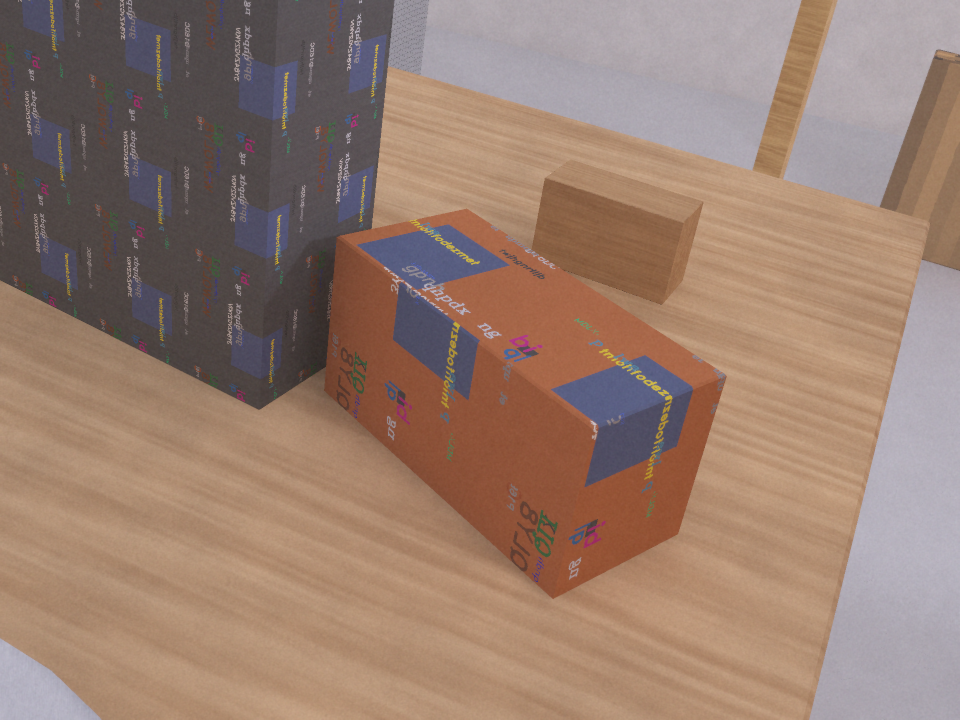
Operator: Judging by the image, how wide do you think the box at (518,393) is? Report lengths in cm. Tell me briefly.
Robot: Just about 9.1 cm.
Operator: The box at (518,393) length? Report lengths in cm. Tell me briefly.
Robot: Approximately 15.1 cm.
Operator: Farther one, the box at (518,393) or the block at (616,230)? Answer in a sentence.
Robot: My answer is the block.
